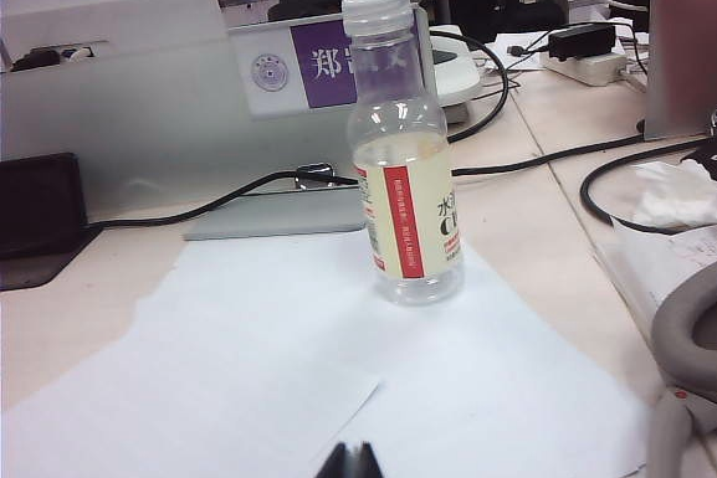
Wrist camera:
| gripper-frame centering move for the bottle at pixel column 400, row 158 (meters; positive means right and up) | (0.001, -0.061) |
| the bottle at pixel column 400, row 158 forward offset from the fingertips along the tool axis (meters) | 0.255 |
